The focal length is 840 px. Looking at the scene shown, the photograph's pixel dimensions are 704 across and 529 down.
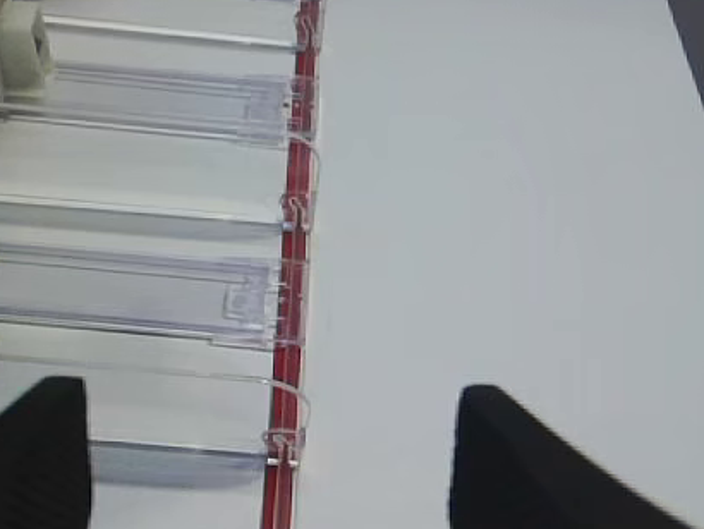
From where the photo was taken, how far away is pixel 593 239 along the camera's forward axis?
41.2 centimetres

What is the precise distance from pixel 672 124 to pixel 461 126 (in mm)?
116

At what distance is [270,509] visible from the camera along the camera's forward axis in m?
0.316

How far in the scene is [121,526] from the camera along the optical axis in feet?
0.998

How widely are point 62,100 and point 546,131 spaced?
253 millimetres

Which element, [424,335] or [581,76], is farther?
[581,76]

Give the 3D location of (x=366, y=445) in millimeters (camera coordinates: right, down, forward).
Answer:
(6, 72, 335)

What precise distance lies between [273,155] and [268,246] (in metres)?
0.058

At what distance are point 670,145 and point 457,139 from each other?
114 millimetres

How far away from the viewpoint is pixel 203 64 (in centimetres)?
45.1

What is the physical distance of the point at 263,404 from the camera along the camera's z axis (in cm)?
33.9

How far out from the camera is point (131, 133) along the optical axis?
16.33 inches

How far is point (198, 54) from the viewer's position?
17.91 inches

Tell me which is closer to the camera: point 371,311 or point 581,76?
point 371,311

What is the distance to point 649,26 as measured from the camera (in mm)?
517

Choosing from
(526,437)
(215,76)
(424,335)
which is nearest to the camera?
(526,437)

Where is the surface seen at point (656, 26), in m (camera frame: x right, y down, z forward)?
(0.181, -0.142, 0.519)

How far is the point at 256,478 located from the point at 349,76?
0.762 feet

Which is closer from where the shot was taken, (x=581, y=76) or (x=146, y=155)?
(x=146, y=155)

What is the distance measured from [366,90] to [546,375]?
0.181 meters

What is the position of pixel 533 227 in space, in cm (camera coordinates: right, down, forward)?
(8.7, -1.8, 41.2)

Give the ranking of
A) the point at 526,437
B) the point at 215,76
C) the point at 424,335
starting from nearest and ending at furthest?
the point at 526,437 → the point at 424,335 → the point at 215,76

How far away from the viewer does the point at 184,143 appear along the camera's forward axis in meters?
0.414
